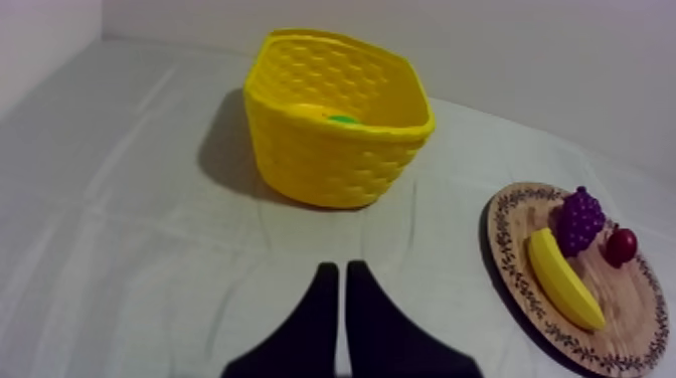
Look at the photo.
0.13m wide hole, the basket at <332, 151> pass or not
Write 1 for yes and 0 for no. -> 0
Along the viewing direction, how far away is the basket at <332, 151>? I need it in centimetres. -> 34
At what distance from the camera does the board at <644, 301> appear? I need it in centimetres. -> 40
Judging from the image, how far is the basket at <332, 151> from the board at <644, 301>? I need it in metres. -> 0.48
